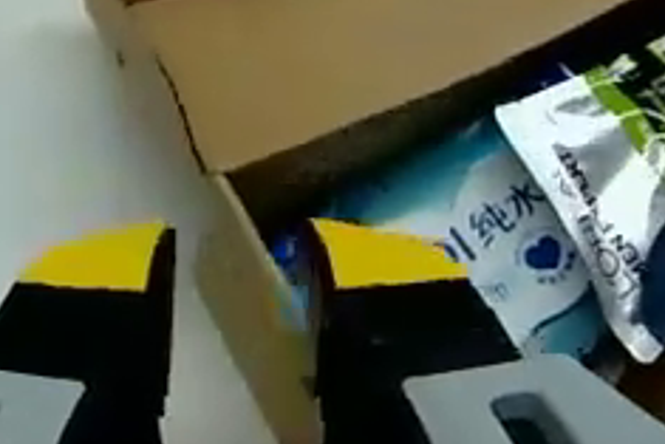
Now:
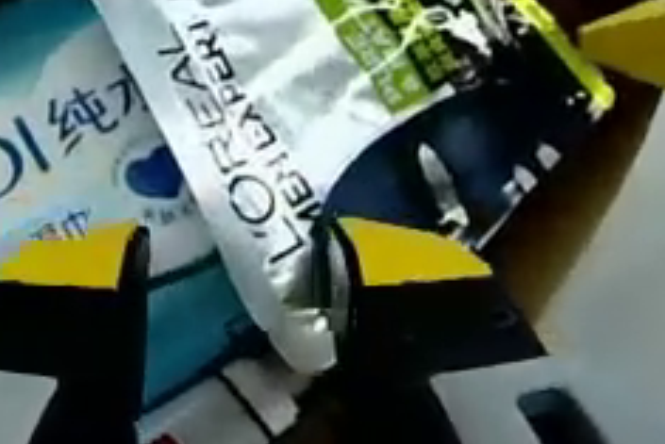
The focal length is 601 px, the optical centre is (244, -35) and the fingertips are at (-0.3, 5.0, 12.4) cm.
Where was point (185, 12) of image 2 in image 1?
[558, 147]
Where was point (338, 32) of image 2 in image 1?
[640, 151]
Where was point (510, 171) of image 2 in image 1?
out of view
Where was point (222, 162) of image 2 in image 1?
[591, 241]
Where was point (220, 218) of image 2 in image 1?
[595, 275]
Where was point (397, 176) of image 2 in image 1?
out of view
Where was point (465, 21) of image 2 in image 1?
out of view
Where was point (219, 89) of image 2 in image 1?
[581, 195]
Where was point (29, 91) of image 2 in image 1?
[453, 208]
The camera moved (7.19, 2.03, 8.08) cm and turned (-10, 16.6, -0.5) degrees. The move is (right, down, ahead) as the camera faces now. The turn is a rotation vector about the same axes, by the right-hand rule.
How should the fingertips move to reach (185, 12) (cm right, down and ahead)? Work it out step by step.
Same point in image 1: (558, 147)
Lens distortion: too large to triangulate
Depth by eye ≈ 15.6 cm
Right of the camera = (x − centre x) × depth ÷ focal length = (185 − 244) × 15.6 ÷ 601 = -1.5 cm
Down from the camera = (y − centre y) × depth ÷ focal length = (12 − (-35)) × 15.6 ÷ 601 = 1.2 cm
From the fingertips = (right, down, depth) − fingertips = (-1.5, 1.2, 15.6) − (-0.3, 5.0, 12.4) = (-1.2, -3.8, 3.2) cm
Between the fingers? no
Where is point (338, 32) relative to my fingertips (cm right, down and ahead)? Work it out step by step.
Same point in image 1: (640, 151)
Lens distortion: too large to triangulate
Depth by eye ≈ 17.0 cm
Right of the camera = (x − centre x) × depth ÷ focal length = (338 − 244) × 17.0 ÷ 601 = 2.7 cm
Down from the camera = (y − centre y) × depth ÷ focal length = (32 − (-35)) × 17.0 ÷ 601 = 1.9 cm
From the fingertips = (right, down, depth) − fingertips = (2.7, 1.9, 17.0) − (-0.3, 5.0, 12.4) = (3.0, -3.1, 4.6) cm
Between the fingers? no
